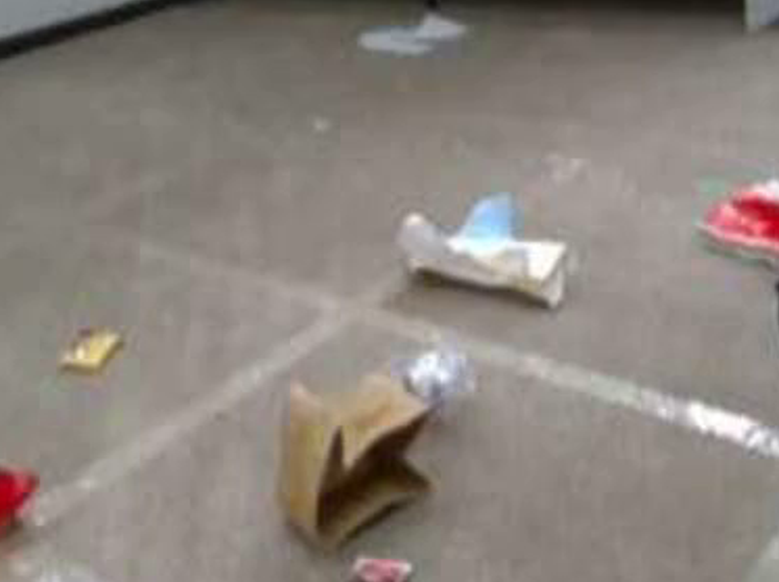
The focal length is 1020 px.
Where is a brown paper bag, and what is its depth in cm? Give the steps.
Location: (341, 462)
Opposite edges: (280, 461), (406, 461)
Size in pixels = 406 - 280 = 126 px
Real size ≈ 12.5 cm
Depth = focal length * real size / size in pixels = 1020 * 12.5 / 126 = 101.2 cm
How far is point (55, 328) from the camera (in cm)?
139.7
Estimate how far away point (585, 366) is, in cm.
114.7
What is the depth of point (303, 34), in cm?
294.2
